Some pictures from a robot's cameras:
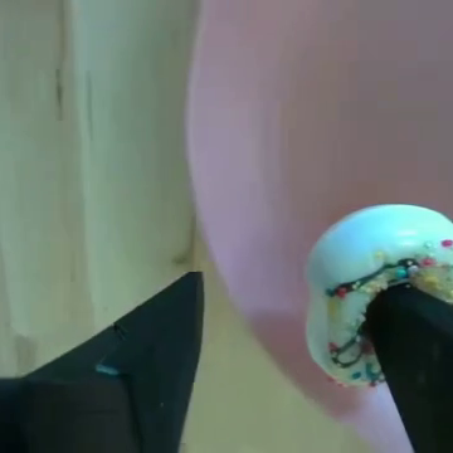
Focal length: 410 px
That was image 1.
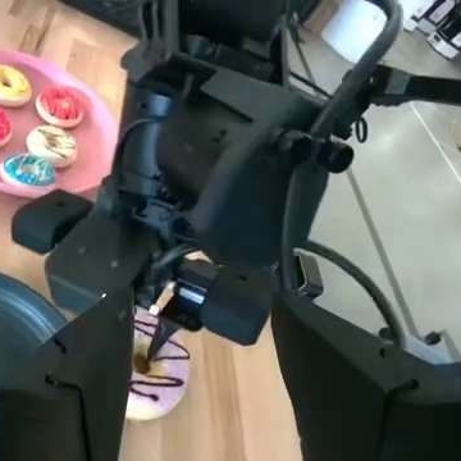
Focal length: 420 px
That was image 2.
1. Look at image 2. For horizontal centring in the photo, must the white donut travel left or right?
right
